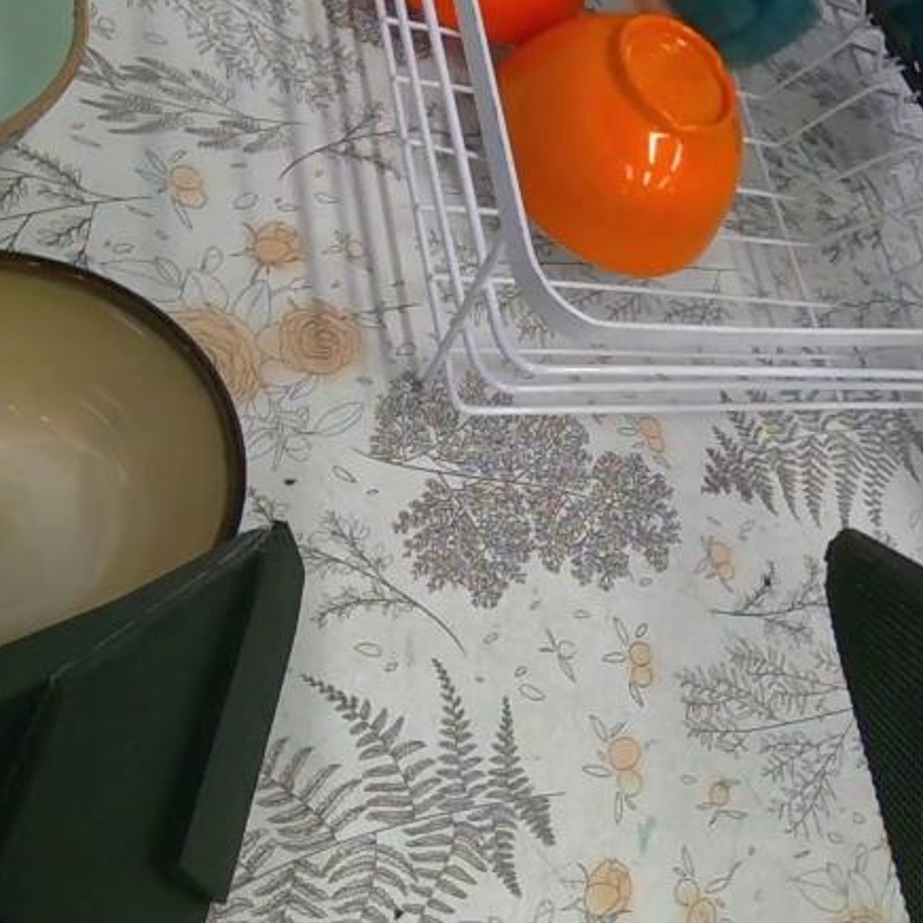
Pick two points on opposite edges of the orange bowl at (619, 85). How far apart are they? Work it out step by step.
Real size: about 10.1 cm
Opposite edges: (605, 16), (648, 275)
Size in pixels = sqrt((648 - 605)^2 + (275 - 16)^2) = 263 px
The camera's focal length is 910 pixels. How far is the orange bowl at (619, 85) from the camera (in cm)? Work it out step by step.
Depth = focal length * real size / size in pixels = 910 * 10.1 / 263 = 34.9 cm
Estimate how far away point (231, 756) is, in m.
0.12
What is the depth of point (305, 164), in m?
0.35
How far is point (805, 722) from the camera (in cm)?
36.8
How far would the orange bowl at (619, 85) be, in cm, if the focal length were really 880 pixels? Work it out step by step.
Depth = focal length * real size / size in pixels = 880 * 10.1 / 263 = 33.8 cm
